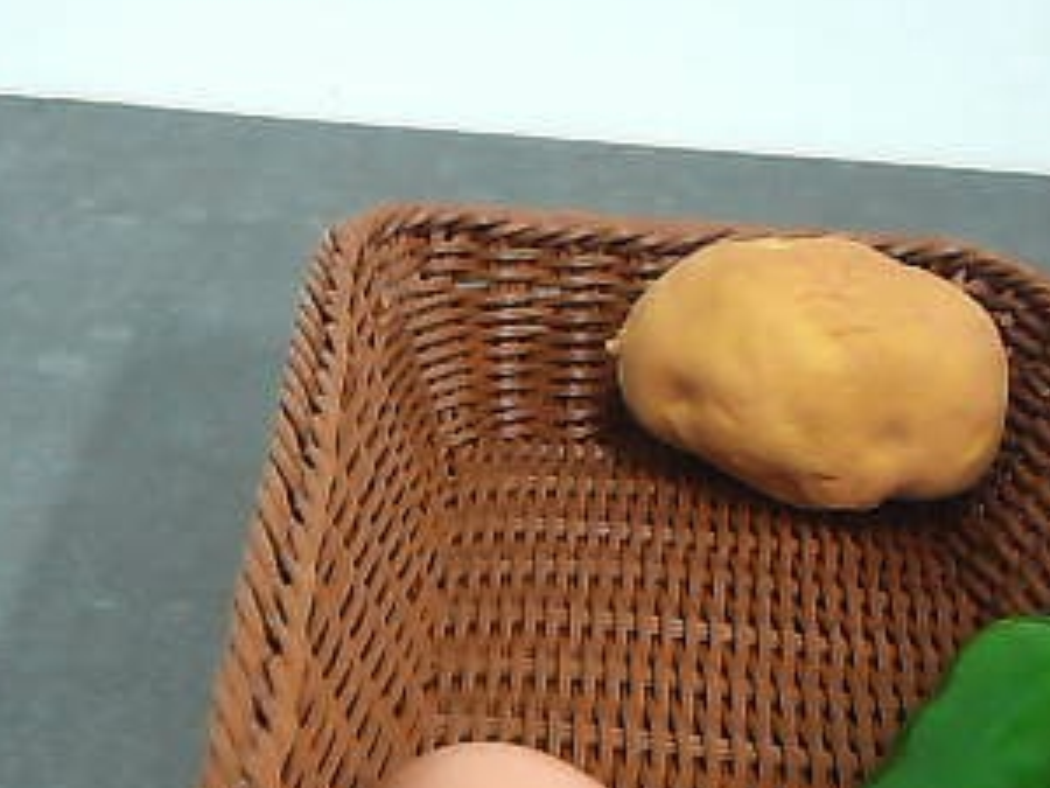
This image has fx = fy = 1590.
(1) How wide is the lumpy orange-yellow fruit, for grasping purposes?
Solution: Roughly 63 millimeters
